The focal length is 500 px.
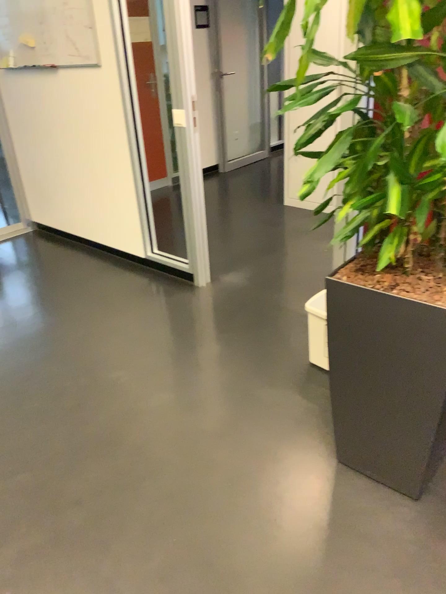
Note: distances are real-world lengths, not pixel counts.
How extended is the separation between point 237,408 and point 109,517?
68cm

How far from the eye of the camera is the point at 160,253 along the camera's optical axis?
11.1ft

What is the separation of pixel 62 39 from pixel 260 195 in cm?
236

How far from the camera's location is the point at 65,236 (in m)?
4.11

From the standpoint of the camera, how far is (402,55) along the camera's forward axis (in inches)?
43.6

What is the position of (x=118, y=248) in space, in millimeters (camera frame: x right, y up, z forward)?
(-736, 301, 3520)

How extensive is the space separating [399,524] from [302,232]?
2.65 metres

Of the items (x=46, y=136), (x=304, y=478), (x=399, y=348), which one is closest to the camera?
(x=399, y=348)

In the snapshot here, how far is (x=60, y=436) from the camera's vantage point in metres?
2.00

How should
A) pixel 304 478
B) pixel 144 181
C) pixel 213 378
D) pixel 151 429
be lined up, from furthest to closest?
pixel 144 181 → pixel 213 378 → pixel 151 429 → pixel 304 478

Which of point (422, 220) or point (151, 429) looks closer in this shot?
point (422, 220)

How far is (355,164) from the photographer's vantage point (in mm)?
1260

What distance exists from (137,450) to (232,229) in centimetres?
246

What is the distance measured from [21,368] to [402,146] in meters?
2.02

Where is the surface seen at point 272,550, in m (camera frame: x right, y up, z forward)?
(0.15, -0.79, 1.50)

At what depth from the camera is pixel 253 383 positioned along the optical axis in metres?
2.25

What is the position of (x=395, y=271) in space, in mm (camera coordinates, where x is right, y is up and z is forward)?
(504, 56, 1443)

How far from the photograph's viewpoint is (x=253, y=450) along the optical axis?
187 cm

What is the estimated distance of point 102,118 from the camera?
10.5 ft

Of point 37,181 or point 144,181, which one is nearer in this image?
point 144,181

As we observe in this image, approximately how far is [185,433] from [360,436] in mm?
690

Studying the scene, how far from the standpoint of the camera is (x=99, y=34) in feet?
9.50

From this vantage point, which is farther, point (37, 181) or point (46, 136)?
point (37, 181)
